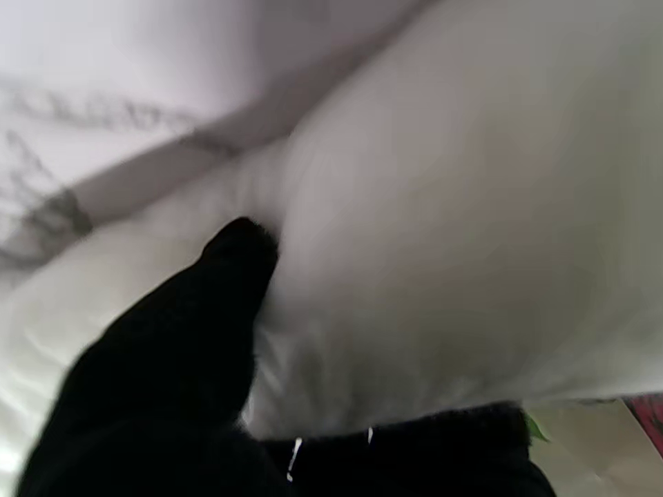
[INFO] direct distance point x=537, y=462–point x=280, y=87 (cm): 69.9
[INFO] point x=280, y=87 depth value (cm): 10.1
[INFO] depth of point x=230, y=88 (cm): 9.6
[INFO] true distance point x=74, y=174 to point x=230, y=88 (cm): 5.2
